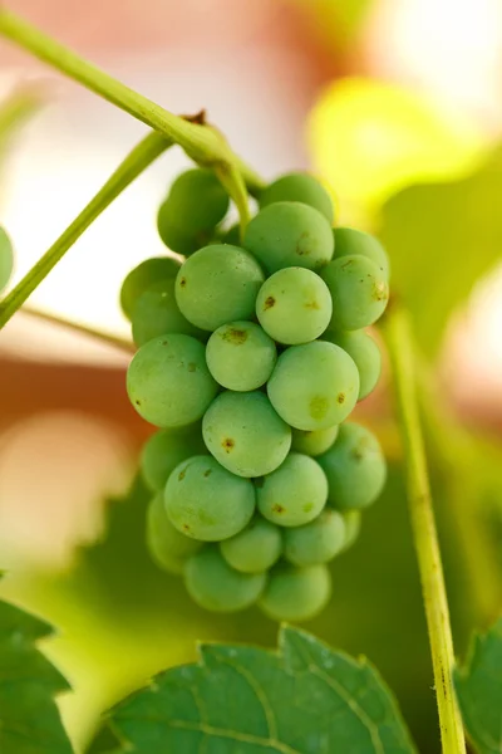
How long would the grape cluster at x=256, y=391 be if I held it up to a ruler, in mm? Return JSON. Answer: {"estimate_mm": 67}
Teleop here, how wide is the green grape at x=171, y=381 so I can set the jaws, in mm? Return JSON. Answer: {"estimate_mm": 14}
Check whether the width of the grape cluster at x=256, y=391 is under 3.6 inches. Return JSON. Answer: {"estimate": true}
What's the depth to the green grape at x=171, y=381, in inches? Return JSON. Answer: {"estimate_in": 8.0}
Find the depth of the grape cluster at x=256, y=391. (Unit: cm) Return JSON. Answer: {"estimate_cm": 20.7}
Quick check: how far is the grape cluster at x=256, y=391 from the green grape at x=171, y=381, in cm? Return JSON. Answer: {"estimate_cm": 1.4}
